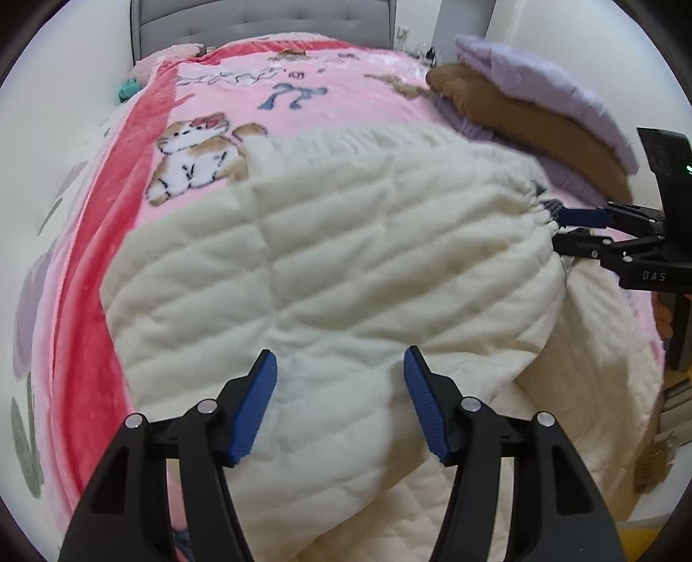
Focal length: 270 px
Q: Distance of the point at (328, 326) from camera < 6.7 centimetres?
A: no
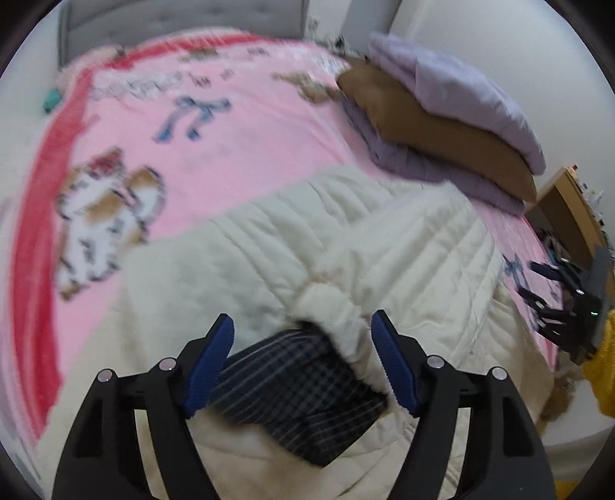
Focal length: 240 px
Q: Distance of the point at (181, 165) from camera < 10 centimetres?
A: no
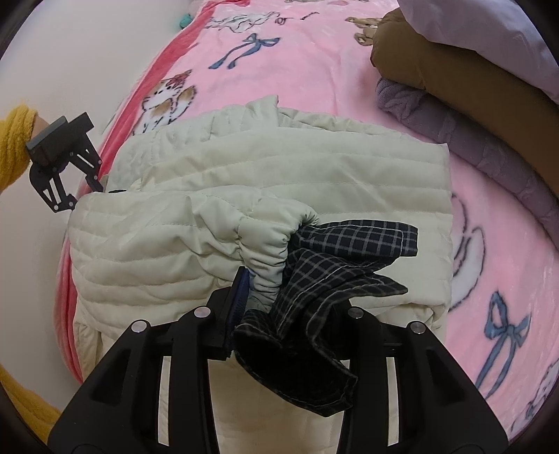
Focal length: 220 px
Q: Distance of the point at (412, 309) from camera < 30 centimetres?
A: yes
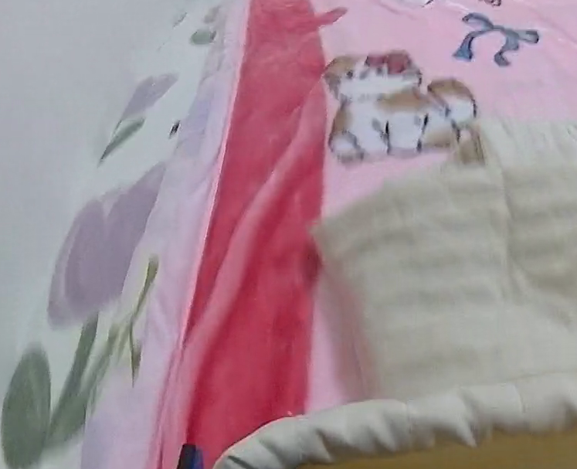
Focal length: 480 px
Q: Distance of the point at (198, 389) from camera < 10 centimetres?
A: no
